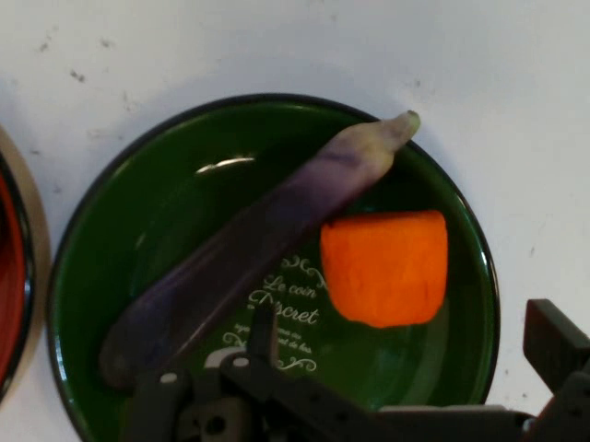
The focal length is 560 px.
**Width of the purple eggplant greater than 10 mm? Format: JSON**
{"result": true}

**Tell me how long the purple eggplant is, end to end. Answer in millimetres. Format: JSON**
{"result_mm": 192}

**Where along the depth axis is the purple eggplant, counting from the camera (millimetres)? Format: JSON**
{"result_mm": 266}

